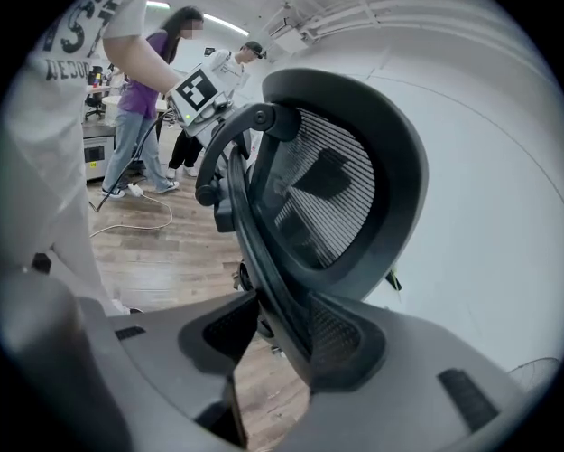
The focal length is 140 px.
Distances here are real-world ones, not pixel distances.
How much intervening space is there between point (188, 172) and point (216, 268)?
4.613ft

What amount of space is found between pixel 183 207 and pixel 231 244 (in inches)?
24.02

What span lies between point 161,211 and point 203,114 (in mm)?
1224

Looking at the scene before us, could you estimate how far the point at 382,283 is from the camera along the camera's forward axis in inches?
22.80

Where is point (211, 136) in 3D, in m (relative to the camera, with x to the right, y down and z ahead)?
(-0.137, -0.171, 0.215)

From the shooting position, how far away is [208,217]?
1.254m

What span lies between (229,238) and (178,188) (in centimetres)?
84.4

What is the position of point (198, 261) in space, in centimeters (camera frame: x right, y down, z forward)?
(-62.9, 27.0, 91.0)

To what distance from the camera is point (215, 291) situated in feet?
2.764

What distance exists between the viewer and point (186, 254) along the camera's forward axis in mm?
887

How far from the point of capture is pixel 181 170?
1491mm

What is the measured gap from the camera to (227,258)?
1082 millimetres

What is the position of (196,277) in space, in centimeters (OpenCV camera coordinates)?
(-59.8, 35.9, 82.7)

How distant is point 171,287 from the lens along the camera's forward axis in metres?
0.675

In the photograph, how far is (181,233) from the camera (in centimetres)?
97.2

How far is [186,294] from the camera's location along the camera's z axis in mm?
710

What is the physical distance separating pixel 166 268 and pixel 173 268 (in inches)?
1.93

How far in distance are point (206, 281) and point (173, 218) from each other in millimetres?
640
